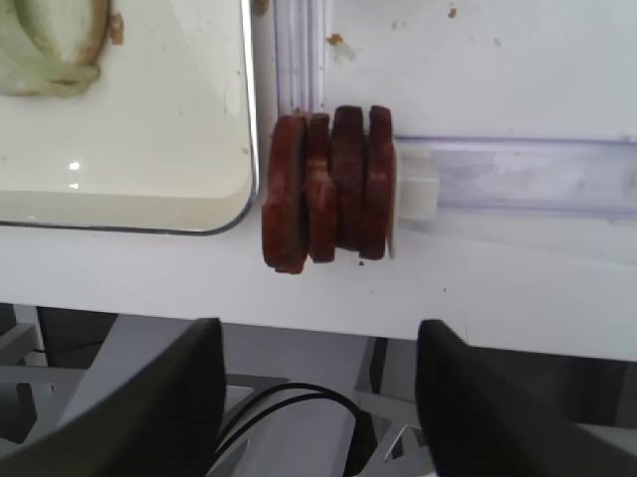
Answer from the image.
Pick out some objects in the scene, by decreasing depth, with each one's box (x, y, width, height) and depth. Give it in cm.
1. white enamel tray: [0, 0, 258, 234], 23.8 cm
2. clear plastic strip: [275, 0, 50, 115], 21.4 cm
3. green lettuce leaf: [0, 0, 99, 98], 20.7 cm
4. white plastic block: [397, 145, 43, 78], 18.0 cm
5. dark red sausage slice: [330, 106, 35, 145], 17.6 cm
6. dark red sausage slice: [306, 114, 31, 149], 17.4 cm
7. dark red sausage slice: [359, 106, 36, 154], 17.1 cm
8. dark red sausage slice: [262, 116, 46, 158], 16.5 cm

